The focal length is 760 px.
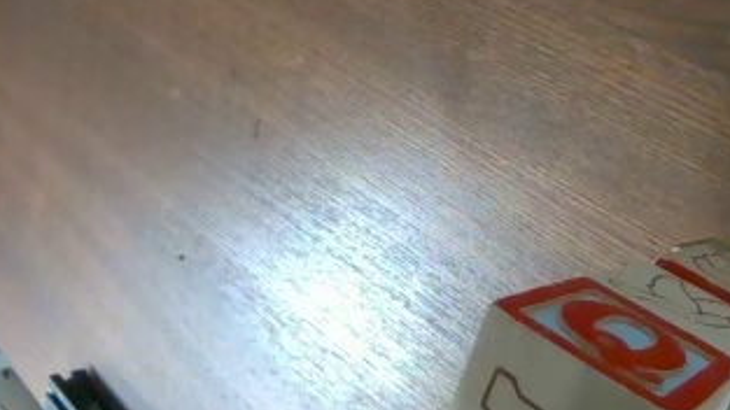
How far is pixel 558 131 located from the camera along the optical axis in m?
0.255

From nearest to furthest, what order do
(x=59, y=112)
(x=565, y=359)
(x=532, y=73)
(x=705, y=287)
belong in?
(x=565, y=359) < (x=705, y=287) < (x=532, y=73) < (x=59, y=112)

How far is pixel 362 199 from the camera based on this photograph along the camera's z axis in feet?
1.064

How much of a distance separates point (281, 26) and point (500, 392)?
0.277 metres

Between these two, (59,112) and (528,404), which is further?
(59,112)

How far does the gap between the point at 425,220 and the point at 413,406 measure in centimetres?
7.8

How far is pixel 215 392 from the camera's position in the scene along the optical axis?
405 millimetres

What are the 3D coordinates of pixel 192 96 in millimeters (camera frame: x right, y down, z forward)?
(-85, -54, 406)

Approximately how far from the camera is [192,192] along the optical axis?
1.347 feet

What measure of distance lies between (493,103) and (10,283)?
0.422 meters

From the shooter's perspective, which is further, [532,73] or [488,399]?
[532,73]

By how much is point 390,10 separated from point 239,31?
0.098 m

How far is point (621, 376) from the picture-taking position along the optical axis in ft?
0.320

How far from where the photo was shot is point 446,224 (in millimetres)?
293

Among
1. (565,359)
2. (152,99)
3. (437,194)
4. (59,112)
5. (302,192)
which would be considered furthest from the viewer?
(59,112)

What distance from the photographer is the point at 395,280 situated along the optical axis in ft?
1.028

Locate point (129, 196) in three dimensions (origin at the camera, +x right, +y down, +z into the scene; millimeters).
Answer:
(-129, -4, 452)

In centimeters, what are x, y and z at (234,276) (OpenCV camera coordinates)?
(-6.2, 3.6, 38.9)

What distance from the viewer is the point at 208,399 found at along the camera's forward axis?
410 mm

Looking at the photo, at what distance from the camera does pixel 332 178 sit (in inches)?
13.24

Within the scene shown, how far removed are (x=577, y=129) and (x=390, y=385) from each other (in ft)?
0.446

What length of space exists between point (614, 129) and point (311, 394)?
19.1 centimetres

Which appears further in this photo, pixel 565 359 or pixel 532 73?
pixel 532 73
